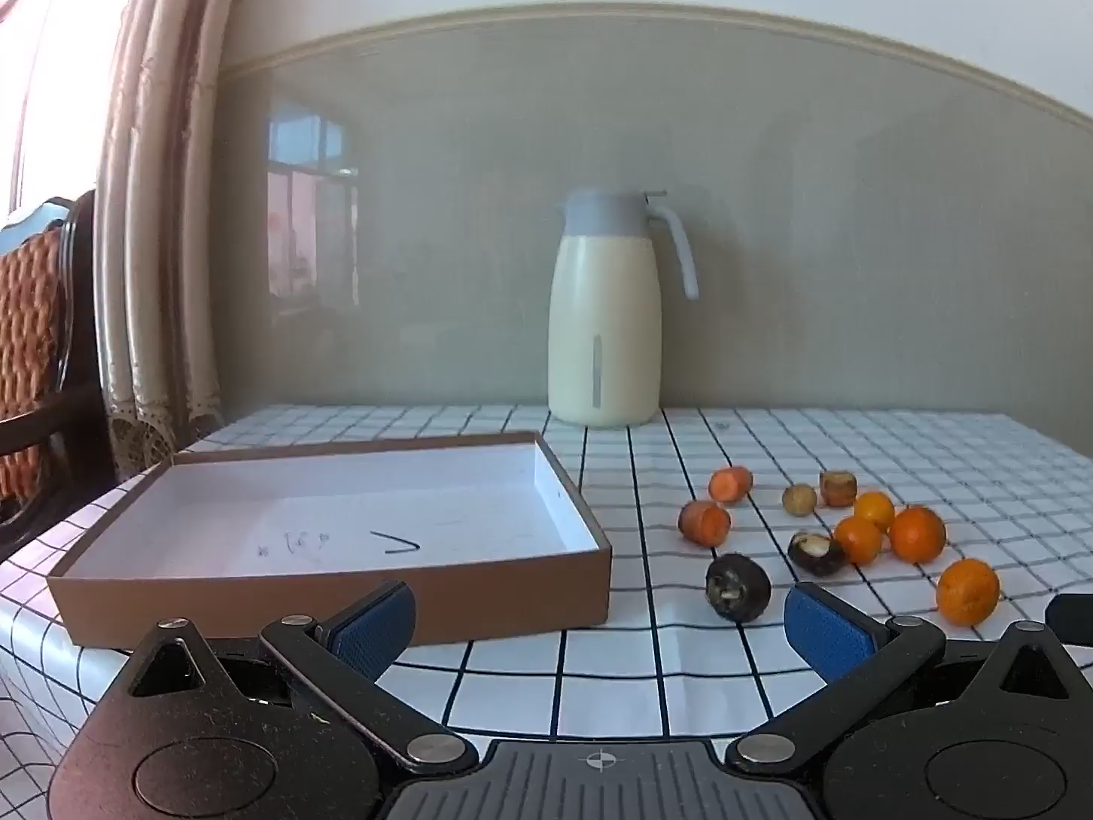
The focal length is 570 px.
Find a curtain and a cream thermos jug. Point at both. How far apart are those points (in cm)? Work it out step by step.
Curtain: pixel (151, 233), depth ~ 54.3 cm
Cream thermos jug: pixel (604, 323), depth ~ 59.5 cm
Difference across the image ~ 64.1 cm
Depth difference = 59.5 - 54.3 = 5.2 cm
Distance = sqrt(difference across the image**2 + depth difference**2) = sqrt(64.1**2 + 5.2**2) = 64.3 cm
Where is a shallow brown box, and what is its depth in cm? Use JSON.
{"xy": [332, 594], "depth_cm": 23.8}
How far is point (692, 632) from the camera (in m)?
0.282
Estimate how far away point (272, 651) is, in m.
0.079
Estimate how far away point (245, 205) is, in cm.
65.7
